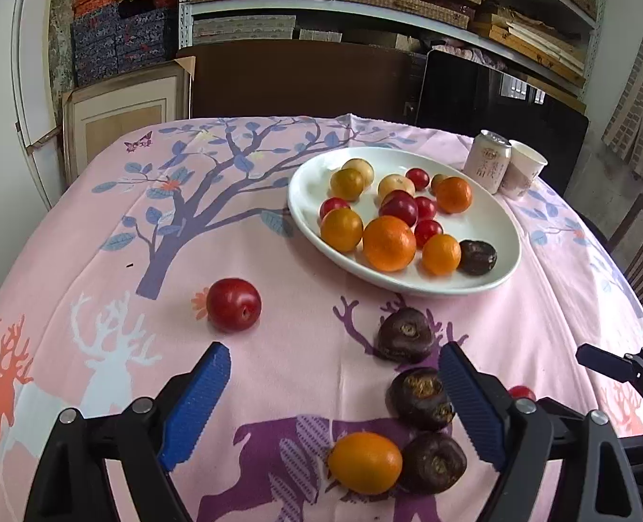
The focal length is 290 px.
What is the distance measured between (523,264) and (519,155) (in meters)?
0.185

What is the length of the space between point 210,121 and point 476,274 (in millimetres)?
512

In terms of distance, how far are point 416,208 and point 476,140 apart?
0.697 feet

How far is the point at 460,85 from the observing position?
2.817 ft

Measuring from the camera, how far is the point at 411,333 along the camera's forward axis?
0.625ft

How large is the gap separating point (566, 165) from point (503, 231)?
135.7cm

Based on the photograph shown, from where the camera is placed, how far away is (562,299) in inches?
9.80

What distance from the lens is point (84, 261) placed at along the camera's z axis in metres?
0.226

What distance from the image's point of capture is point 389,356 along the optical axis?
18.5 centimetres

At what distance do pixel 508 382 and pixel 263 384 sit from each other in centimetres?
18.8

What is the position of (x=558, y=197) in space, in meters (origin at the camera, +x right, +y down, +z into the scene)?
(0.457, -0.128, 0.420)

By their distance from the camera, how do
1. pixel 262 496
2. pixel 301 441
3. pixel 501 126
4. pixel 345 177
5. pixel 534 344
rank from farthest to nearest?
1. pixel 501 126
2. pixel 345 177
3. pixel 534 344
4. pixel 301 441
5. pixel 262 496

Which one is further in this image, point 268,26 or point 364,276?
point 268,26

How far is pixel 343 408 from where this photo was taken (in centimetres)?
17.0

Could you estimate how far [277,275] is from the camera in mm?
243

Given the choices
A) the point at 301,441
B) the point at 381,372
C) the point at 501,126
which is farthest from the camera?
the point at 501,126

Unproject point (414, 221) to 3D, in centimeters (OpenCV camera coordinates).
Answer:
(9.0, -3.9, 27.1)

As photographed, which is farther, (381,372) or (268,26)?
(268,26)

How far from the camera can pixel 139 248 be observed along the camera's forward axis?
0.820 ft

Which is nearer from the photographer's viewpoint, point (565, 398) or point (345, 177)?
point (565, 398)

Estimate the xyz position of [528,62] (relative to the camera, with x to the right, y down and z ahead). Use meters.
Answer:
(0.926, -0.921, 0.842)

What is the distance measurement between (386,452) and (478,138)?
420 mm

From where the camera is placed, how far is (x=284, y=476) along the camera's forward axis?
0.136m
